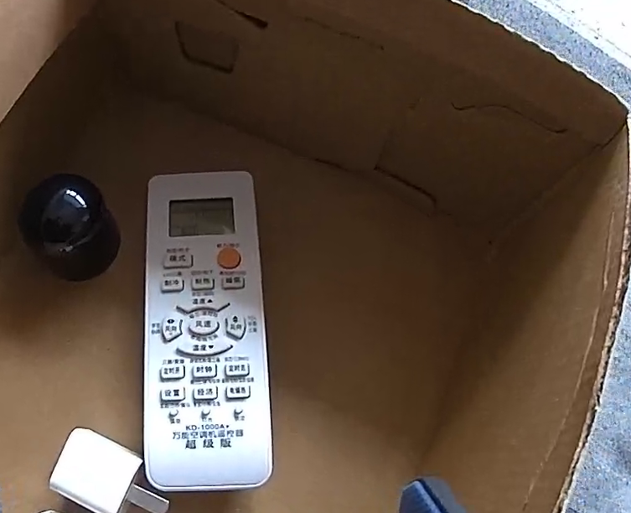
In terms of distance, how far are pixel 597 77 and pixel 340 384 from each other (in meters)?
0.28

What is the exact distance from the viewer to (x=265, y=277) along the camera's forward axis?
0.743 ft

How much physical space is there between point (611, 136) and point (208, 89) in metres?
0.18

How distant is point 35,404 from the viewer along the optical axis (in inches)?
7.53

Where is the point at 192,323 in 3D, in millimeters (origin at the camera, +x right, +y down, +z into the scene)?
(-48, 26, 195)

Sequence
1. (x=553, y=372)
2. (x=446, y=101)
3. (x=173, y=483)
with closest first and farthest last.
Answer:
(x=553, y=372), (x=173, y=483), (x=446, y=101)

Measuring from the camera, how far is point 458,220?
251 millimetres

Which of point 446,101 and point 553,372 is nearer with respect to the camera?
point 553,372

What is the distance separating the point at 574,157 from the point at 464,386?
0.336 ft

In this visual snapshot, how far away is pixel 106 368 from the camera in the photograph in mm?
202

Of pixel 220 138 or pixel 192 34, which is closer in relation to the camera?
pixel 192 34

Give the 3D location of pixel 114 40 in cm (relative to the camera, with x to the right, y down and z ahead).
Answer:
(-9.0, -10.7, 21.9)

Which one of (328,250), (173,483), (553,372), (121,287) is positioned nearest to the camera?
(553,372)

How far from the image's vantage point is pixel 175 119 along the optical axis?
0.811 ft

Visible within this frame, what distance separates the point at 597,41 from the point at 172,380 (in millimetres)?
372

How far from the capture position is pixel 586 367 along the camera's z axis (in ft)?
0.41

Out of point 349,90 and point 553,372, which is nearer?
point 553,372

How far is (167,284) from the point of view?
201 millimetres

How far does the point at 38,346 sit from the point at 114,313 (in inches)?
1.50

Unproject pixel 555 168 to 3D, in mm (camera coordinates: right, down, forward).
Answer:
(97, -37, 191)

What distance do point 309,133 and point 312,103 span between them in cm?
2.0

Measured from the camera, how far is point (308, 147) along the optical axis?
0.807 feet

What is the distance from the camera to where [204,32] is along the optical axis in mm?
203
